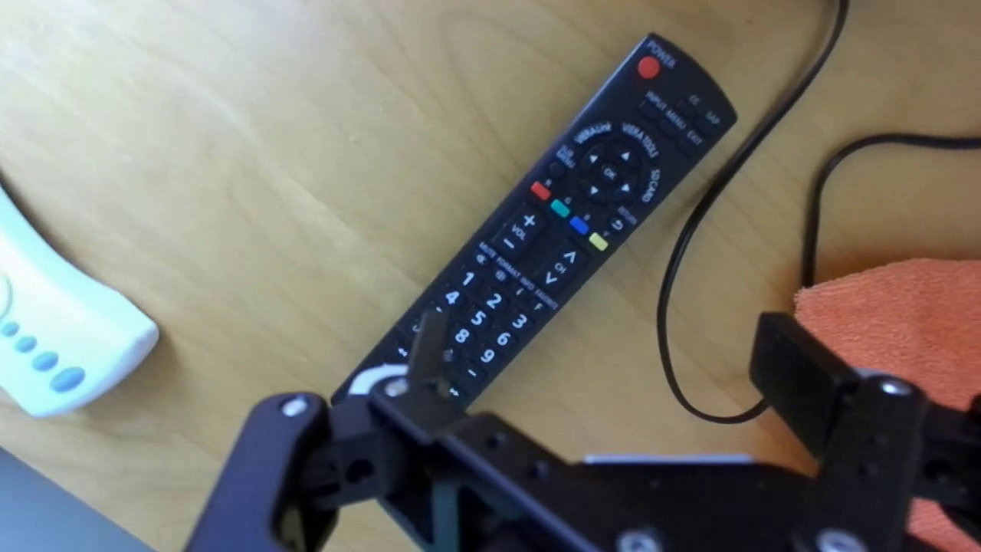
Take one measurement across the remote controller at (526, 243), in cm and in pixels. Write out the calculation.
Real size ≈ 4.7 cm
Opposite edges: (493, 213), (577, 289)
Size in pixels = √((577 - 493)² + (289 - 213)²) = 113 px
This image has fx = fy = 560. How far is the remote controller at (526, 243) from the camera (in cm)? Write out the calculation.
Distance = focal length · real size / size in pixels = 560 · 4.7 / 113 = 23.3 cm
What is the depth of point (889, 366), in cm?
23.8
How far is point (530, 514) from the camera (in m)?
0.08
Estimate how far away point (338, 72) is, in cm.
23.3
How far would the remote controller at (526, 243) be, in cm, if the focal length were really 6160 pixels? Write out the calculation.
Distance = focal length · real size / size in pixels = 6160 · 4.7 / 113 = 256.2 cm
